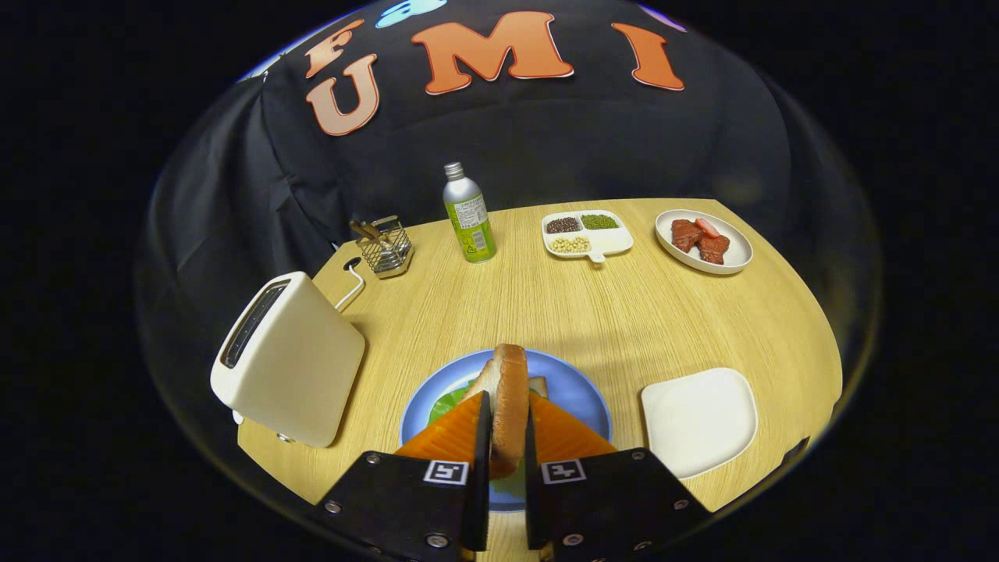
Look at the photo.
viewer distance to the white square tray: 7in
the green-labelled metal bottle at column 468, row 215 / the white square tray at column 698, row 418 distance: 17in
the blue plate vs the green-labelled metal bottle closest: The blue plate
